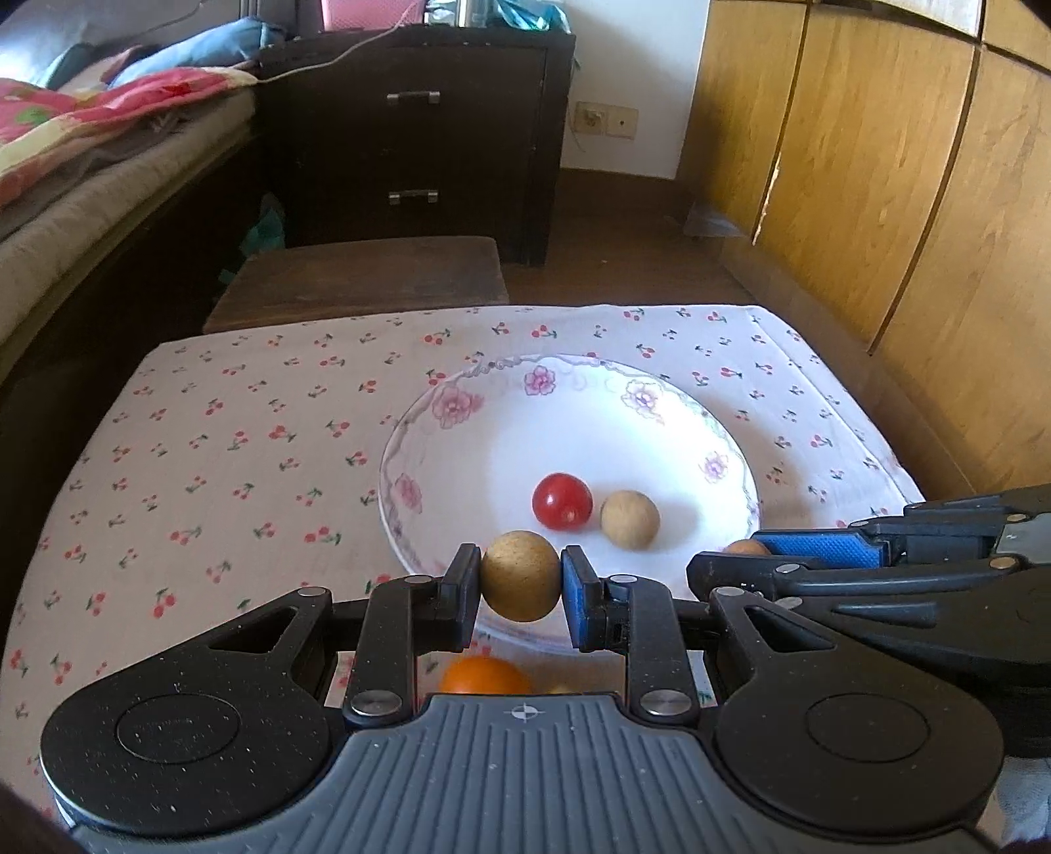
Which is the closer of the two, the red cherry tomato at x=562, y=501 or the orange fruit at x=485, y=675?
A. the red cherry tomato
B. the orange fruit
B. the orange fruit

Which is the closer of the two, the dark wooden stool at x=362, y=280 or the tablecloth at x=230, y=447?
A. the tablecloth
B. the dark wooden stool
A. the tablecloth

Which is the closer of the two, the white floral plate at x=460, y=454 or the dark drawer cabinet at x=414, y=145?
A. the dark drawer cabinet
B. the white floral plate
B. the white floral plate

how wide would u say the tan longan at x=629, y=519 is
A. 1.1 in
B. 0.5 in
A. 1.1 in

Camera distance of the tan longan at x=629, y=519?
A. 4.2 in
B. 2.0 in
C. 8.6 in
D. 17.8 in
C. 8.6 in

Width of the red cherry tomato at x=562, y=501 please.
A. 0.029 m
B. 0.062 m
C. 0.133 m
A. 0.029 m

